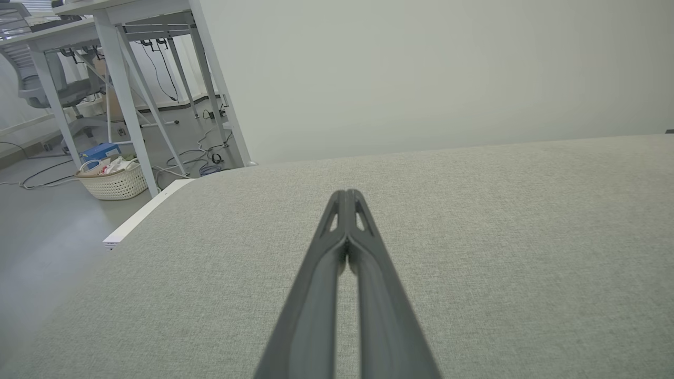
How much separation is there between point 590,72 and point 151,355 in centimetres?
92.9

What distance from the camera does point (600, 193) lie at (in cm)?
31.2

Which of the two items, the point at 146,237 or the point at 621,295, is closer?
the point at 621,295

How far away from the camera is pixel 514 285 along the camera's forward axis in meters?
0.227

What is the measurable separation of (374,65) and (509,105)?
353mm

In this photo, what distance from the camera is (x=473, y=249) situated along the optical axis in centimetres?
26.5

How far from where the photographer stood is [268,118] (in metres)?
0.752

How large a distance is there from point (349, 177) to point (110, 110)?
279.3cm

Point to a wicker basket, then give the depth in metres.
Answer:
(114, 179), 1.255 metres

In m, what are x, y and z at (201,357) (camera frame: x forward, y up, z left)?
(0.215, -0.154, 0.117)

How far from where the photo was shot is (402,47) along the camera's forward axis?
23.74 inches

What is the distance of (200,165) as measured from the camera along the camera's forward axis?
155.7cm

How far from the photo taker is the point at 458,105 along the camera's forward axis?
0.654 meters

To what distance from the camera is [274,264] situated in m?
0.286

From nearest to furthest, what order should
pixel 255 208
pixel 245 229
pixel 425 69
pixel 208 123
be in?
pixel 245 229
pixel 255 208
pixel 425 69
pixel 208 123

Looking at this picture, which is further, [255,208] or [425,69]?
[425,69]

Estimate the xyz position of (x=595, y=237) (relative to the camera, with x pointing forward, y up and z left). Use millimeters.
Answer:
(256, -61, -270)

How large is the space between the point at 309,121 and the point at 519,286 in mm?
623
